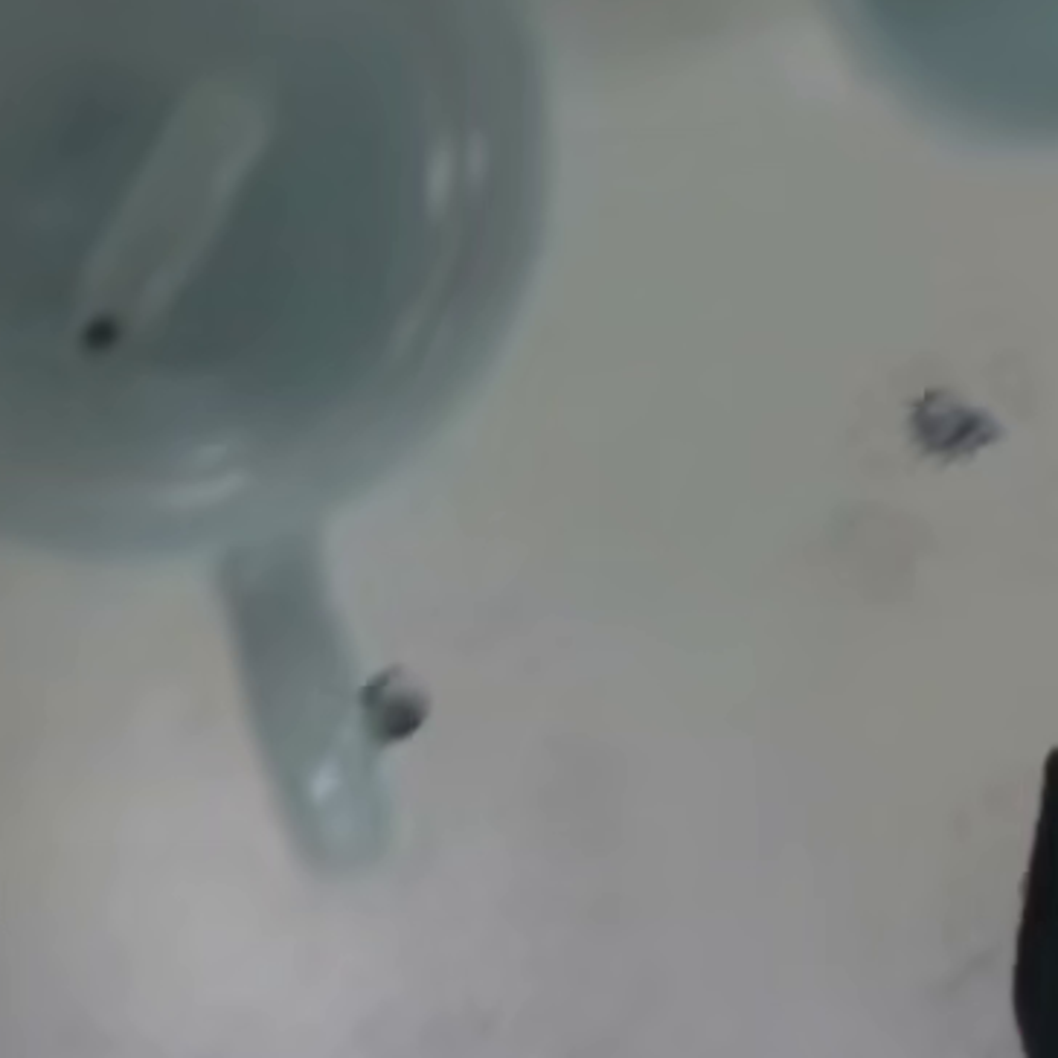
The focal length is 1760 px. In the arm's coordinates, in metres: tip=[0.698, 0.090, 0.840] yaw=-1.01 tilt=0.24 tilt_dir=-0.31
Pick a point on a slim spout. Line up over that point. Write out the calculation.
Slim spout: pixel (312, 725)
Going straight down, the gripper lands at: (307, 424)
Gap right in the image ≈ -0.008 m
Gap up in the image ≈ -0.009 m
Image right, in the arm's axes = (cos(yaw), sin(yaw)) = (cos(-1.01), sin(-1.01)) = (0.532, -0.847)
Image up, in the arm's axes = (-sin(yaw), cos(yaw)) = (0.847, 0.532)
Move = gap right × image right + gap up × image up = -0.008 × (0.532, -0.847) + (-0.009) × (0.847, 0.532) = (-0.012, 0.002) m
Target = tip + move = (0.698, 0.090) + (-0.012, 0.002) = (0.686, 0.092) m
Length of the move = √((-0.012)² + 0.002²) = 0.012 m
Already lined up (within 0.02 m)? 0.012 < 0.02, so yes
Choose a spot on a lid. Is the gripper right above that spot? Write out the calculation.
Lid: pixel (164, 187)
Going straight down, the gripper lands at: (307, 424)
Gap right in the image ≈ -0.019 m
Gap up in the image ≈ 0.041 m
Image right, in the arm's axes = (cos(yaw), sin(yaw)) = (cos(-1.01), sin(-1.01)) = (0.532, -0.847)
Image up, in the arm's axes = (-sin(yaw), cos(yaw)) = (0.847, 0.532)
Move = gap right × image right + gap up × image up = -0.019 × (0.532, -0.847) + 0.041 × (0.847, 0.532) = (0.025, 0.038) m
Target = tip + move = (0.698, 0.090) + (0.025, 0.038) = (0.723, 0.128) m
Length of the move = √(0.025² + 0.038²) = 0.045 m
Lined up (within 0.02 m)? 0.045 ≥ 0.02, so no
